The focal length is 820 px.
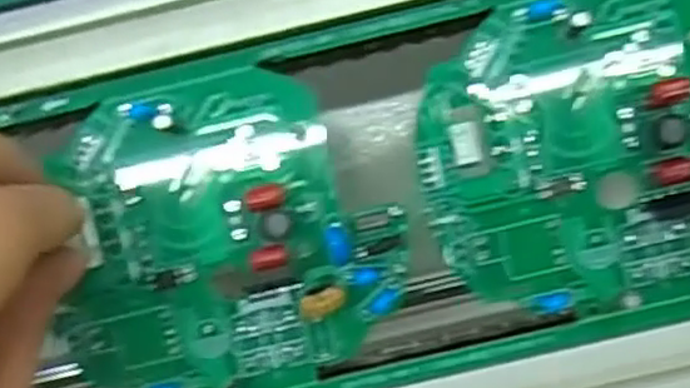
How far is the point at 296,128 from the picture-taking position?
21.6cm

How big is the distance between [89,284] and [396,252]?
8.2 centimetres

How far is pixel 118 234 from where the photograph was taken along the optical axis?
0.220 metres

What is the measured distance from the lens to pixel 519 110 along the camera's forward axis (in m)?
0.215

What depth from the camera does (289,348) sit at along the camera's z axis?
218mm

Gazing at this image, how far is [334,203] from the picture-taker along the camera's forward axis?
8.58 inches

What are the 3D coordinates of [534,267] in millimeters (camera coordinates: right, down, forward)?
(50, 19, 215)

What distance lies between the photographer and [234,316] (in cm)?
22.0

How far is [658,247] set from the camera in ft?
0.699

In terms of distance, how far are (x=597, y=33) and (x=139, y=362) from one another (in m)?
0.149

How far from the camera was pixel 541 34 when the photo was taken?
0.213 m

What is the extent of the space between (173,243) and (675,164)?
131 mm

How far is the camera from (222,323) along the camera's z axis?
0.220 m

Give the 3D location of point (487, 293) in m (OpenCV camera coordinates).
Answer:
(0.038, 0.026, 0.214)

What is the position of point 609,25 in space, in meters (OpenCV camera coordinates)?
(0.068, -0.043, 0.212)

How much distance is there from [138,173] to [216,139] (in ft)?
0.074

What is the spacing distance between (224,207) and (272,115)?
2.7 cm
